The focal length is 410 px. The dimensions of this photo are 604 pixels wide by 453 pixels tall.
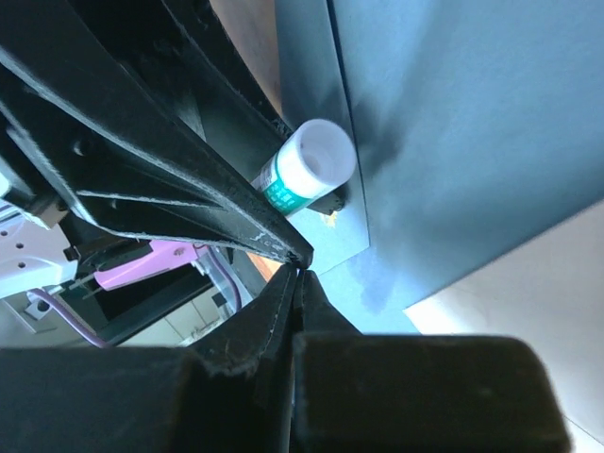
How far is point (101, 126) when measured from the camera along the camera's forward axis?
10.1cm

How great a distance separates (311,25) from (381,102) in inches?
1.25

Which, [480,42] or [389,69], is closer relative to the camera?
[480,42]

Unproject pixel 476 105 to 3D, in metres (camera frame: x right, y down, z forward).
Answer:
(0.036, -0.025, 0.081)

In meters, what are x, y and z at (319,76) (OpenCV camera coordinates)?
(0.006, -0.046, 0.125)

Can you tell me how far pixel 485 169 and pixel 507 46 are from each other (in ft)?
0.088

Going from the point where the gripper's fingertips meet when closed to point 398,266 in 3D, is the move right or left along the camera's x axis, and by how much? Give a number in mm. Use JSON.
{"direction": "right", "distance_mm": 36}

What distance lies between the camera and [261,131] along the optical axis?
0.135m

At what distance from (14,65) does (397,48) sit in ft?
0.272

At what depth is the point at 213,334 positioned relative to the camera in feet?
0.281

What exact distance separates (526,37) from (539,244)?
0.043 m

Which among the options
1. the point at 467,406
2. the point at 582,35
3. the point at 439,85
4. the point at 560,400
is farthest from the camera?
the point at 560,400

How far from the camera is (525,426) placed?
2.9cm

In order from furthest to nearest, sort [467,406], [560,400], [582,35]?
[560,400] → [582,35] → [467,406]

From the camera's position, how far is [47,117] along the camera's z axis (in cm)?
11.2

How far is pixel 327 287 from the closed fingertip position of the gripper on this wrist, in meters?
0.086

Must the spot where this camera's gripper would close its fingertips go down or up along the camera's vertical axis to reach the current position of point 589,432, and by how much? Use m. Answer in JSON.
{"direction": "down", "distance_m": 0.037}

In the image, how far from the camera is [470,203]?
0.097 meters

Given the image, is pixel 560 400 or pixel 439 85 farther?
pixel 560 400

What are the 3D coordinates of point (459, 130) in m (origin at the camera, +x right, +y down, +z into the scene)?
(0.035, -0.021, 0.088)

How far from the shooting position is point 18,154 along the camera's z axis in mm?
128

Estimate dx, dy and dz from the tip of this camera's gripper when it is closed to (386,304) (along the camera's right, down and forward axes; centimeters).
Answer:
(3.8, 1.6, 2.3)

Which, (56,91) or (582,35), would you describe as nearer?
(582,35)

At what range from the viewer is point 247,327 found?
0.088m

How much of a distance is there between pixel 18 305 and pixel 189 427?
1006mm

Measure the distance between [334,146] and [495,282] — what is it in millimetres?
56

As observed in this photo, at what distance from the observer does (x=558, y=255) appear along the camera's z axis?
83 millimetres
